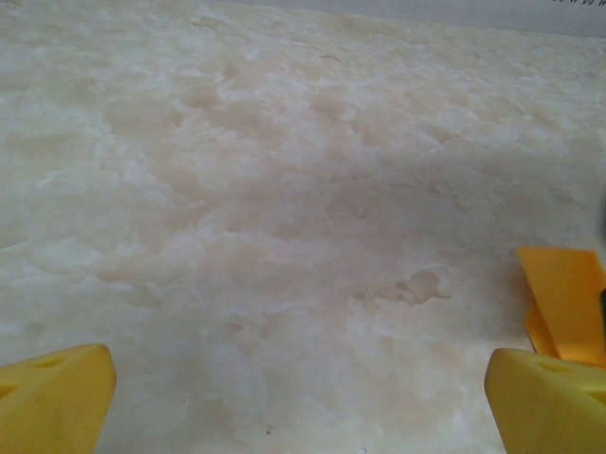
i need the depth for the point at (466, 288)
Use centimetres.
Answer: That's 30 centimetres.
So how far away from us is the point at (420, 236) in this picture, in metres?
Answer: 0.32 metres, roughly.
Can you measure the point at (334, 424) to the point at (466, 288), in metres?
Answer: Roughly 0.15 metres in a straight line.
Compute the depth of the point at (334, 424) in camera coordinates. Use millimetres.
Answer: Roughly 228 millimetres from the viewpoint.
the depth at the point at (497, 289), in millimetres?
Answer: It's roughly 305 millimetres from the lens.
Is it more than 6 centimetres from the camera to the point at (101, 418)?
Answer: Yes
